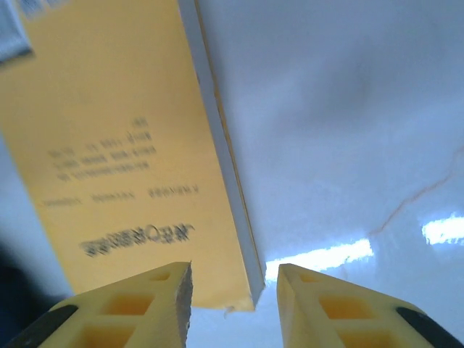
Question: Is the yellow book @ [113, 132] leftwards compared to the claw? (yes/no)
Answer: Yes.

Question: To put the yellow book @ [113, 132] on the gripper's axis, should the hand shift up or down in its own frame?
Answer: Up.

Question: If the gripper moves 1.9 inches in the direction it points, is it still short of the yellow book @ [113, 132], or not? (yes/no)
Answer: Yes.

